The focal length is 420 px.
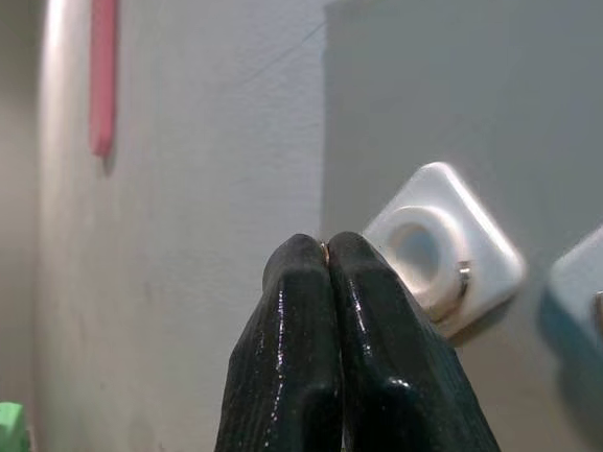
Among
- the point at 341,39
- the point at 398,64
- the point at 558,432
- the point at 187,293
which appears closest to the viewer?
the point at 558,432

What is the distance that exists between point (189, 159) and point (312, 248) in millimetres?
191

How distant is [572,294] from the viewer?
7.9cm

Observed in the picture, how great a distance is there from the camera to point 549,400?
0.278 ft

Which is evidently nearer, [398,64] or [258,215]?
[398,64]

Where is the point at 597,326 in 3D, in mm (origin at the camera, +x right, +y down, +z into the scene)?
(51, 17, 74)

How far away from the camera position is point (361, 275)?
0.248 ft

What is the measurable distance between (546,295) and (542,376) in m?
0.016

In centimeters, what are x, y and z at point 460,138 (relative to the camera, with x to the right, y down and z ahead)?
(3.8, -2.1, 10.3)

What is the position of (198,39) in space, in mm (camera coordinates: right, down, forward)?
(-64, -114, 258)

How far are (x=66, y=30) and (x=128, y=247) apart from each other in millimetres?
633

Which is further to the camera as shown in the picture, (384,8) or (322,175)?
(322,175)

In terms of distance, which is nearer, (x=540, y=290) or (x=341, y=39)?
(x=540, y=290)

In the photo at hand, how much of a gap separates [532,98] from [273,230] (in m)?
0.111

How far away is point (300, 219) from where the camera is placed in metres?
0.161

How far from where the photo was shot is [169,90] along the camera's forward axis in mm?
302

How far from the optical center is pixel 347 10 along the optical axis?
142 millimetres

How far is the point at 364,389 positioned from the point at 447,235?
5.4 centimetres

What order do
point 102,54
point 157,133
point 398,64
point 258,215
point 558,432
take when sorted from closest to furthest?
point 558,432, point 398,64, point 258,215, point 157,133, point 102,54

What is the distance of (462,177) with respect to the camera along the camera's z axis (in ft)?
0.335

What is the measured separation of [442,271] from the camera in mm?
102

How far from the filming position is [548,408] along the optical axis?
85mm

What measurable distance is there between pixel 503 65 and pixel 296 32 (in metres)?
0.097
